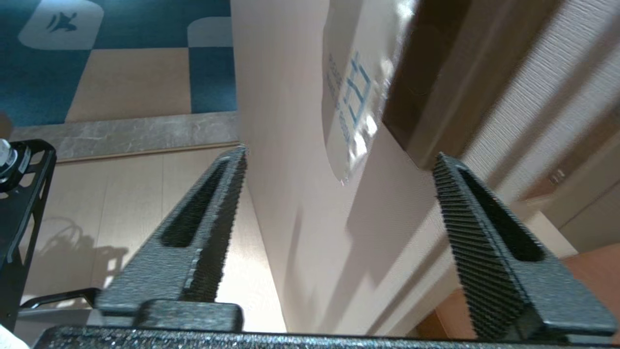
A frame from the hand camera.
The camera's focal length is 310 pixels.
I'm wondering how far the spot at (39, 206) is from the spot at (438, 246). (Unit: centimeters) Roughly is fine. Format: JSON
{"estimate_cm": 59}
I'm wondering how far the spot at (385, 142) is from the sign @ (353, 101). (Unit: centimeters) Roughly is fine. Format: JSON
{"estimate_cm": 9}
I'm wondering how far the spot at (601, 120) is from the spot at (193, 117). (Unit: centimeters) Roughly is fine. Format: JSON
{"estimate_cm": 152}
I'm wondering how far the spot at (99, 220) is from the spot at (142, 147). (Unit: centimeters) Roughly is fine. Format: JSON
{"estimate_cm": 36}
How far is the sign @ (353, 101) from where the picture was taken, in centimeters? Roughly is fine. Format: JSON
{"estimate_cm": 14}
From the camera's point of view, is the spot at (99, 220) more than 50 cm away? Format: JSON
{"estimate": true}
